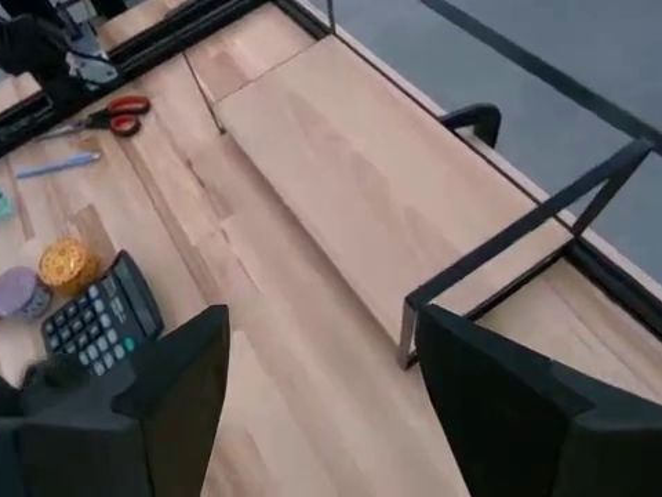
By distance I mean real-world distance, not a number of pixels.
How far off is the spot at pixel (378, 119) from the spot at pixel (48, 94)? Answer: 51.2 cm
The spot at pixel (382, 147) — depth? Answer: 51.7 cm
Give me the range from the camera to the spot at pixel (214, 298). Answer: 49.7 cm
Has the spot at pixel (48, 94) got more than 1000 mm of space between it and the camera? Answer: no
